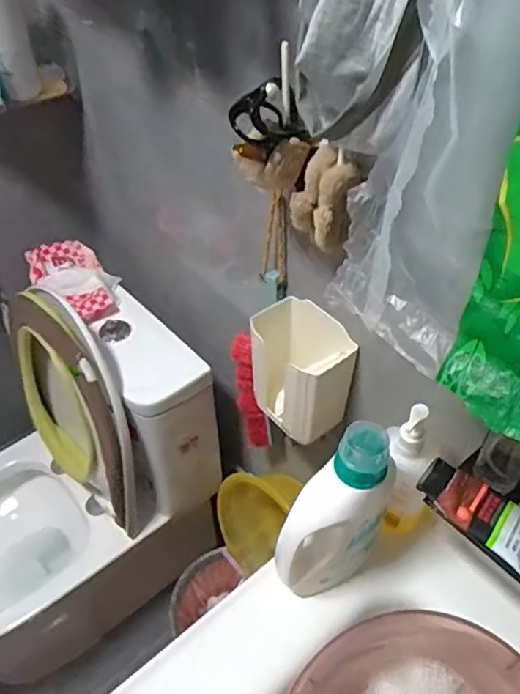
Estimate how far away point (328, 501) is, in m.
0.565
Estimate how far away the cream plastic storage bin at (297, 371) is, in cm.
80.1
